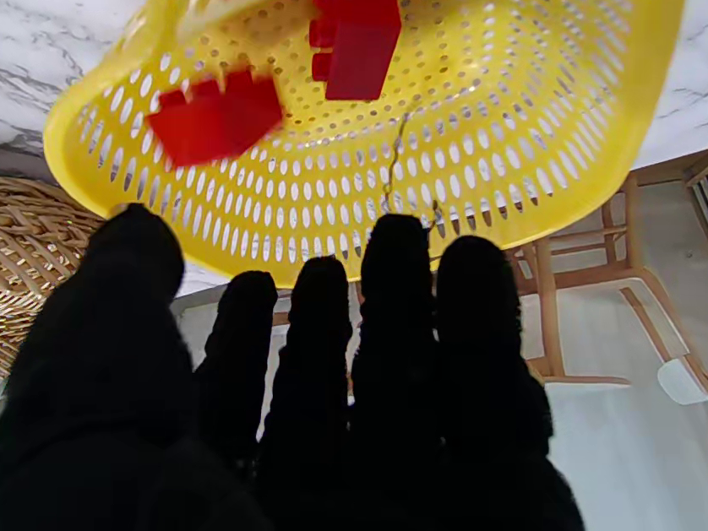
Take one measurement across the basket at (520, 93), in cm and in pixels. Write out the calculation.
Actual size ≈ 15.9 cm
Opposite edges: (54, 106), (656, 106)
Size in the image = 656 − 54 = 602 px
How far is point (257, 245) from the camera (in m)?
0.227
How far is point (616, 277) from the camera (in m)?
0.569
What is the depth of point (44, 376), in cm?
6.3
